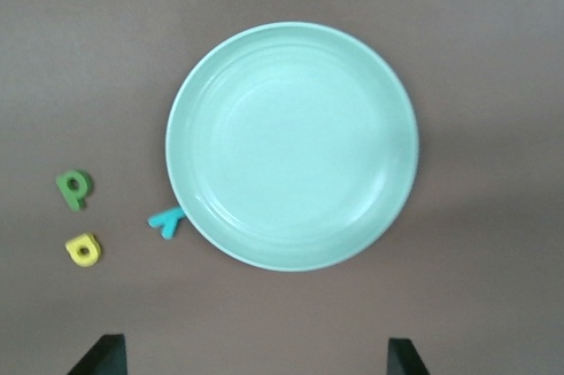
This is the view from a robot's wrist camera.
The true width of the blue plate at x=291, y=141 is 20 cm.
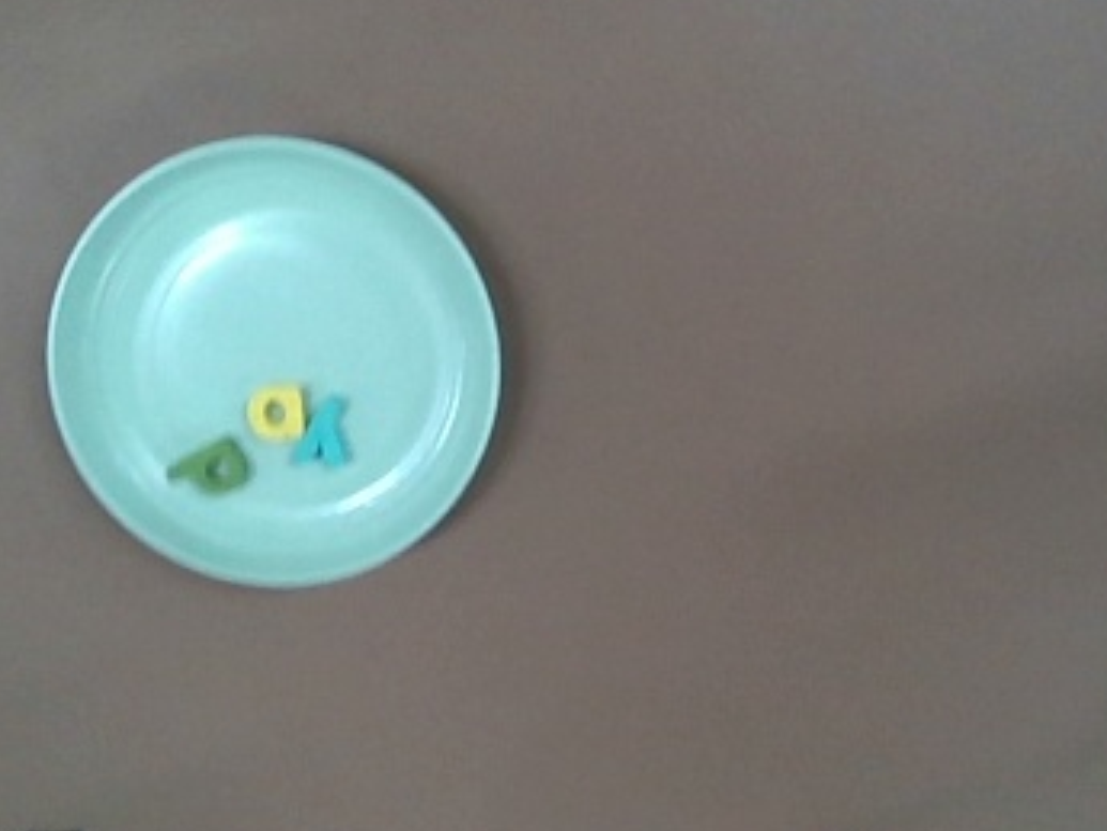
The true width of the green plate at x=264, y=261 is 20 cm.
